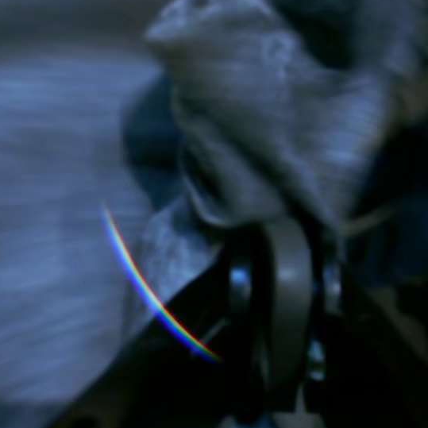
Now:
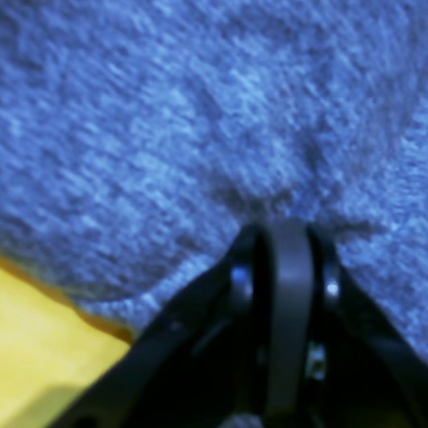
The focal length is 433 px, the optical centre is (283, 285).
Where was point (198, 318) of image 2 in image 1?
on the gripper
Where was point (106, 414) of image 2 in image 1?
on the gripper
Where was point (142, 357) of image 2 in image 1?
on the gripper
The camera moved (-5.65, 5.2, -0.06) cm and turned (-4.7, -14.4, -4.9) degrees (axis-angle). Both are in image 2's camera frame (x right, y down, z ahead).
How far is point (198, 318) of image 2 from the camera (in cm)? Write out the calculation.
In image 1: it moves with the camera, so can't triangulate
Depth by eye: about 8.3 cm
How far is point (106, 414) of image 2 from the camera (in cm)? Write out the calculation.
In image 1: it moves with the camera, so can't triangulate
Depth by eye: about 6.2 cm
